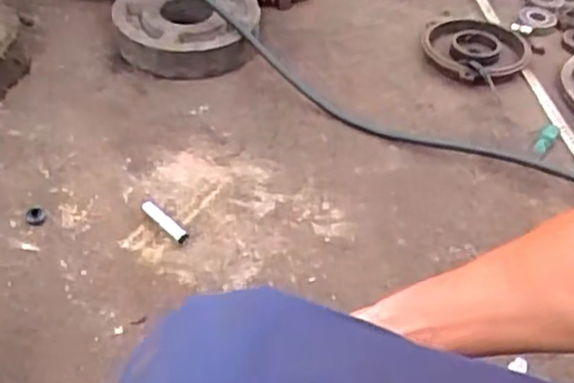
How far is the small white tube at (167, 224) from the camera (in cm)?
98.9
